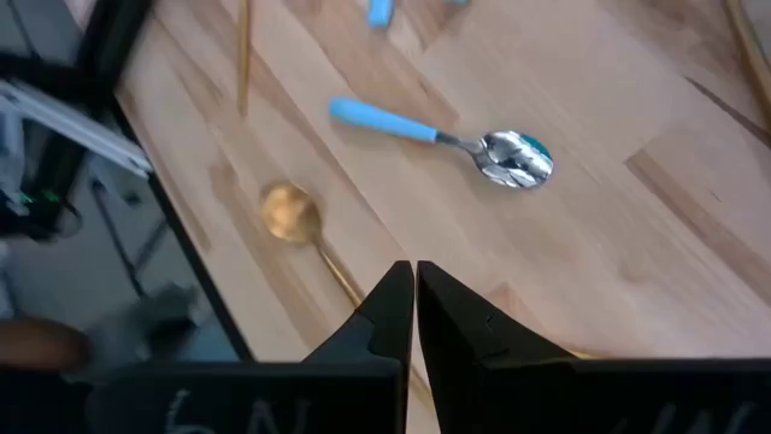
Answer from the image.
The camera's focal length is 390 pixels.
fingertip-to-gold spoon at pixel <290, 215> distance:
19.3 centimeters
